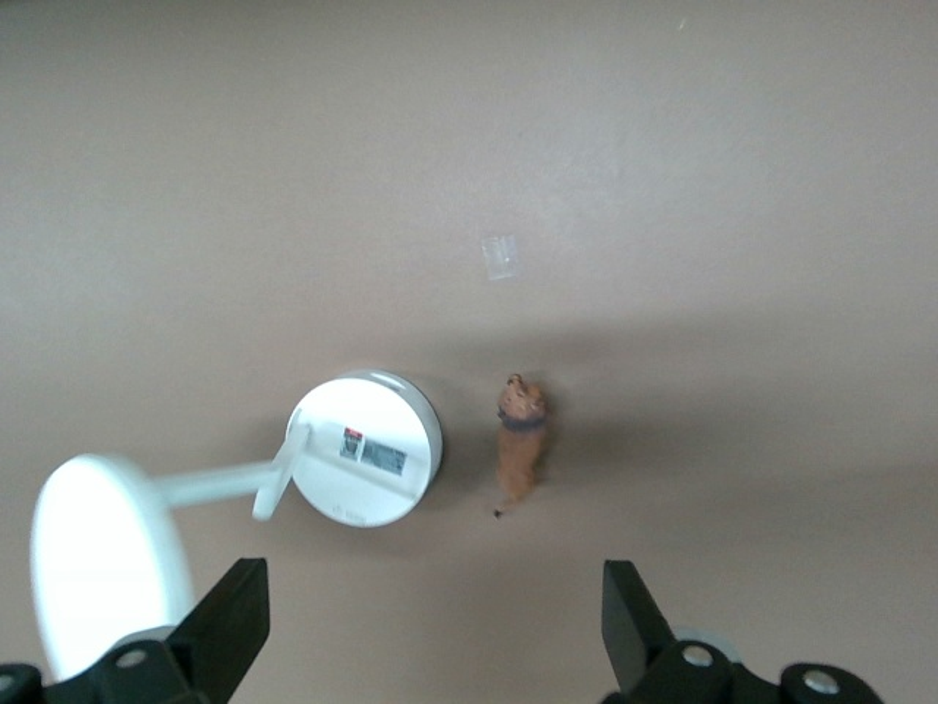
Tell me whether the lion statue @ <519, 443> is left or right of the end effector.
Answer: Relative to my fingers, the lion statue @ <519, 443> is on my right.
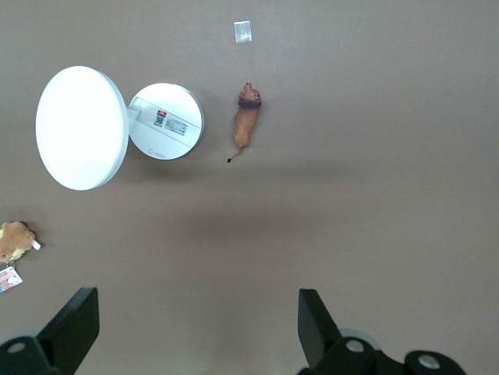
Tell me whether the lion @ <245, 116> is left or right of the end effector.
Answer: Relative to my fingers, the lion @ <245, 116> is on my right.
